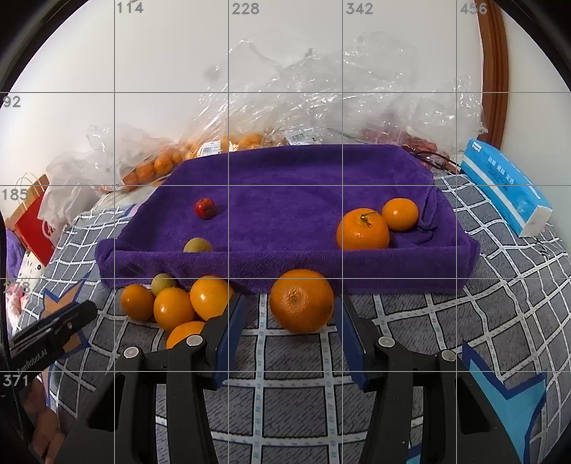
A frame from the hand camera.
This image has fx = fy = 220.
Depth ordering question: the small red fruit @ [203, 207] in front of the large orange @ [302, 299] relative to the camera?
No.

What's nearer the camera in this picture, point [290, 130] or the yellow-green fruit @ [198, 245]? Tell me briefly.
The yellow-green fruit @ [198, 245] is nearer the lens.

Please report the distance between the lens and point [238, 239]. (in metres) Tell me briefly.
0.208 meters, roughly.

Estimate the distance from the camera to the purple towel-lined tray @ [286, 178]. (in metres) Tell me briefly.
0.280 meters, roughly.

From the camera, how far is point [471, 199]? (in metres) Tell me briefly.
0.211 meters.

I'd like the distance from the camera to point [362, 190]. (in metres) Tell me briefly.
It's roughly 0.248 meters from the lens.

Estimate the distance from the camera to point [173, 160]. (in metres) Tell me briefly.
The camera is 0.383 meters from point [173, 160].

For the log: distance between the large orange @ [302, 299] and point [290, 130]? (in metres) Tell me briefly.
Estimated: 0.278 meters.

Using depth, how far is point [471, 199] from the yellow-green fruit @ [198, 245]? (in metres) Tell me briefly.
I get 0.322 meters.

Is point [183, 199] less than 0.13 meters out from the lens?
No.

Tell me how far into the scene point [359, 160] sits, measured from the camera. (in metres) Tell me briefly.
Point [359, 160] sits about 0.282 meters away.

